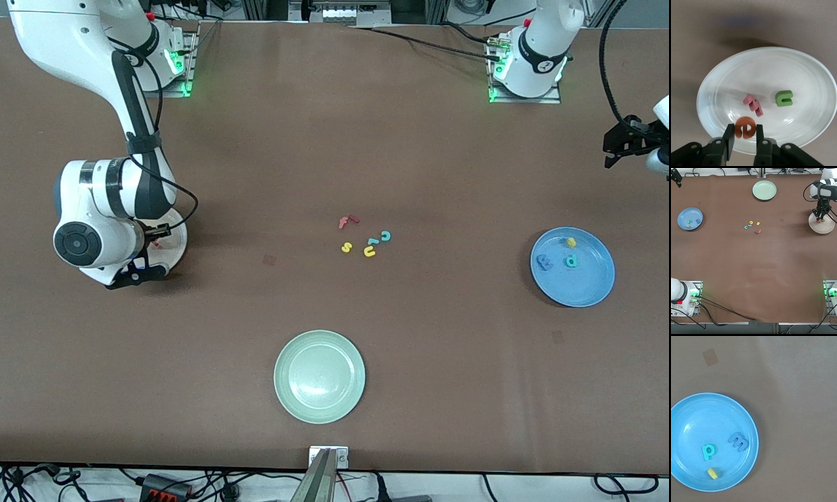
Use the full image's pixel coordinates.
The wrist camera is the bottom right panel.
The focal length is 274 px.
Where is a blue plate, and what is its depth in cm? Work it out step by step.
Position in the image: (681, 427)
Opposite edges: (709, 392), (709, 491)
Size in the image = 491 − 392 = 99 px
Actual size ≈ 19.9 cm
Depth = focal length × actual size / size in the image = 274 × 19.9 / 99 = 55.1 cm
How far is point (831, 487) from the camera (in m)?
0.57
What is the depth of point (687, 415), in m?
0.55
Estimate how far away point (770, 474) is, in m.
0.57
